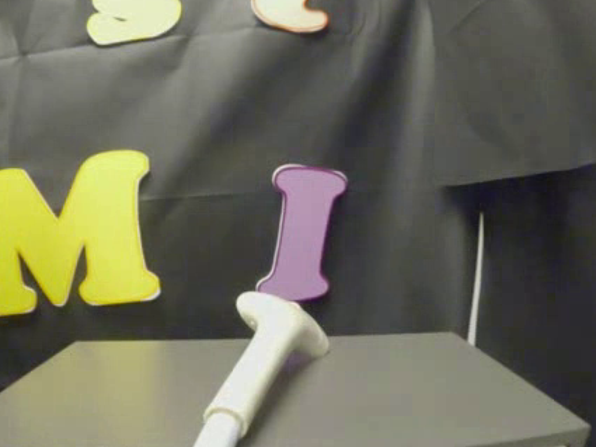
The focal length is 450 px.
Input: Say the depth of the point at (150,46).
Output: 79.3 cm
Input: How far does the steamer @ (251,391) lie from the point of view of this shot?
Output: 29.1 cm
Input: So how far away from us is the cabinet @ (386,407) in this picture?
Output: 31.0 cm
Input: What's the depth of the point at (178,293) in this frame?
Output: 78.7 cm
Input: What's the distance to the point at (390,9) from the camera position?
Output: 84.3 cm
Input: The point at (18,95) vs the point at (571,386), which is nearer the lens?
Output: the point at (571,386)
